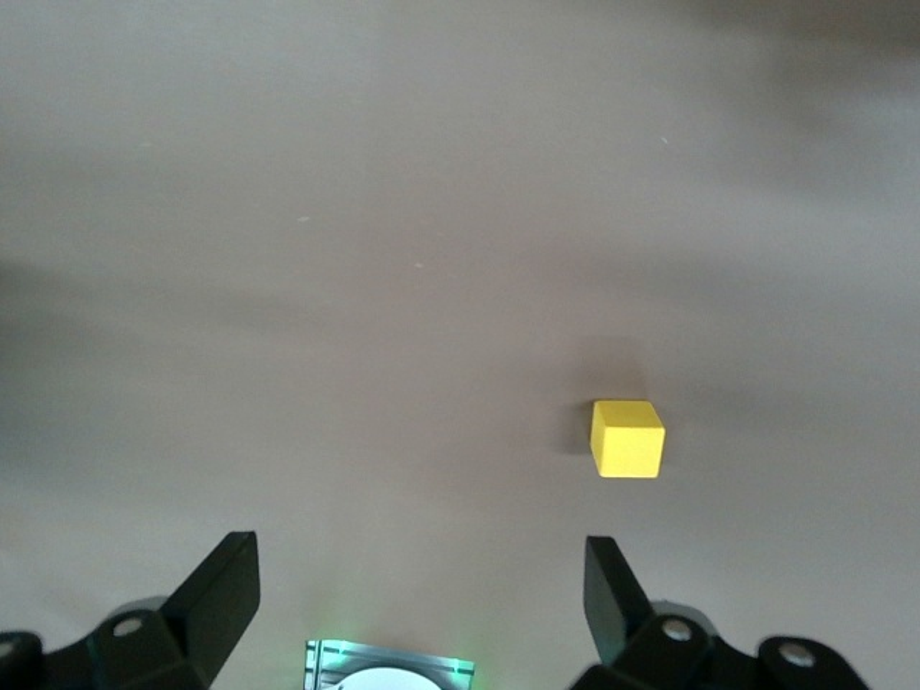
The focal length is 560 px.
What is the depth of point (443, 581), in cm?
59.8
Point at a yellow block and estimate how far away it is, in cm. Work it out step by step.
Pixel: (627, 430)
Endpoints: (626, 475), (629, 401)
Size in the image = √((629 − 626)² + (475 − 401)²) = 74 px
Physical size ≈ 6.6 cm
Depth = focal length × physical size ÷ size in the image = 560 × 6.6 ÷ 74 = 49.9 cm
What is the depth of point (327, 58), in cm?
40.4
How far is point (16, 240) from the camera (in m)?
0.467
